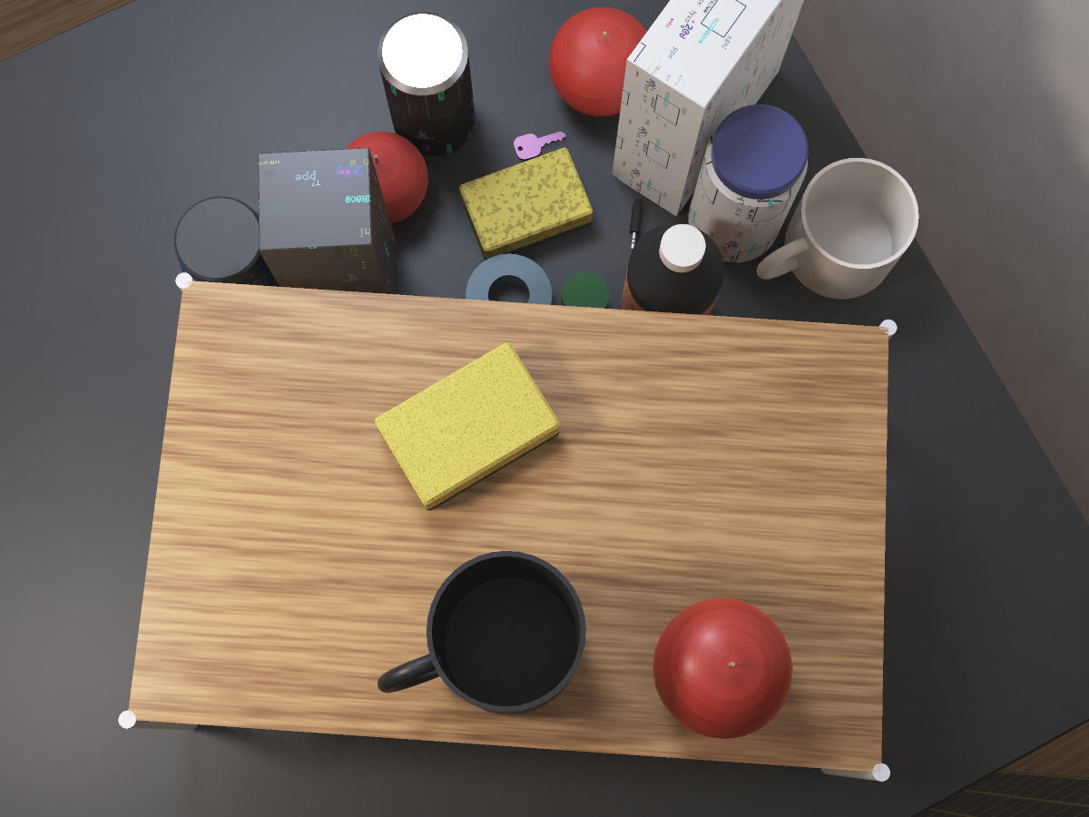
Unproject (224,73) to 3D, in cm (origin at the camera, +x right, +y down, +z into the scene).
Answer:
(-26.0, -27.2, 117.8)

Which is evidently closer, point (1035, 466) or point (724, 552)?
point (724, 552)

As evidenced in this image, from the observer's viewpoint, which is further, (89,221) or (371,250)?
(89,221)

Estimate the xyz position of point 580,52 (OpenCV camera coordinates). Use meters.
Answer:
(0.027, -0.271, 1.104)

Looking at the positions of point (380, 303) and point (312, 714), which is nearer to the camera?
point (312, 714)

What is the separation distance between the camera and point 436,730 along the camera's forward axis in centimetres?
89.8

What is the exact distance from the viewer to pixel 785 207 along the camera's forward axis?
104.2cm

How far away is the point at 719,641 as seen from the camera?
83.7 cm

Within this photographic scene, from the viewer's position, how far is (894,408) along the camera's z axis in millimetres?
1118

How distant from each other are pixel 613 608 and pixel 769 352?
0.645ft

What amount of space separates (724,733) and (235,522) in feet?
1.096

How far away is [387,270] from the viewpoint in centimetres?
104.4

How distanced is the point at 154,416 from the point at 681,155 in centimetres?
44.6

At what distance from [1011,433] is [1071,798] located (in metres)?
0.434

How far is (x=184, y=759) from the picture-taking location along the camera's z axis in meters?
1.059

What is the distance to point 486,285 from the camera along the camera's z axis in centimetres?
111.9

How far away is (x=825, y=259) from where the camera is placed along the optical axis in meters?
1.071
